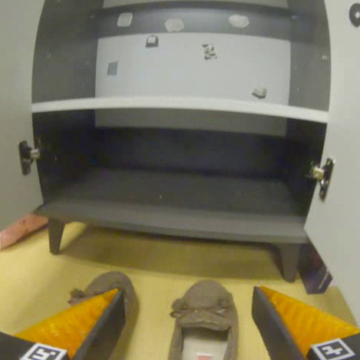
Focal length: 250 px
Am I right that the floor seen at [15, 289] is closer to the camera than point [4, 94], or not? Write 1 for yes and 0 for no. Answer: 0
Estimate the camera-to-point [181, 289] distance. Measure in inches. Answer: 14.7 inches from the camera.
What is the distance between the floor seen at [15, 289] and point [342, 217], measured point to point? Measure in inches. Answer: 20.8 inches
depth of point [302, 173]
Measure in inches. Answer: 17.1 inches.
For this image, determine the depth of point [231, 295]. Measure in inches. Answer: Approximately 11.5 inches.
